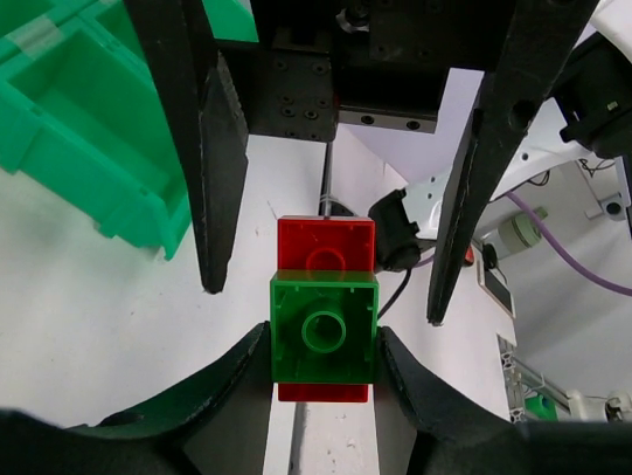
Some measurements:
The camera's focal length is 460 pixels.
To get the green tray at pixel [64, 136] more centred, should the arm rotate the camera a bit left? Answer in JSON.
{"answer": "yes"}
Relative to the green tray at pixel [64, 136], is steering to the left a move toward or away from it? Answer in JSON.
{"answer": "toward"}
